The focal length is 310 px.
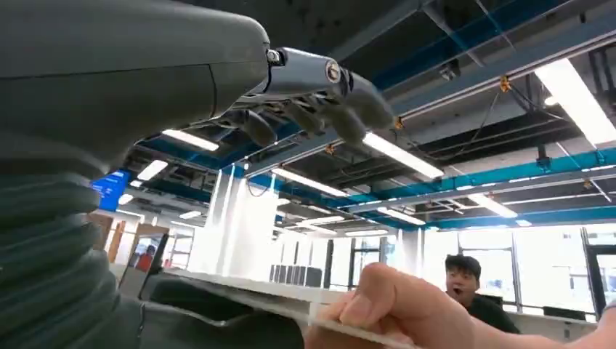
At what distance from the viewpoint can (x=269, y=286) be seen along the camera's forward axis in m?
0.44

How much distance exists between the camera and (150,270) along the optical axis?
98.9 cm

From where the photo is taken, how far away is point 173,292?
0.60 meters

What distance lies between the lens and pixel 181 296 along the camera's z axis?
596mm
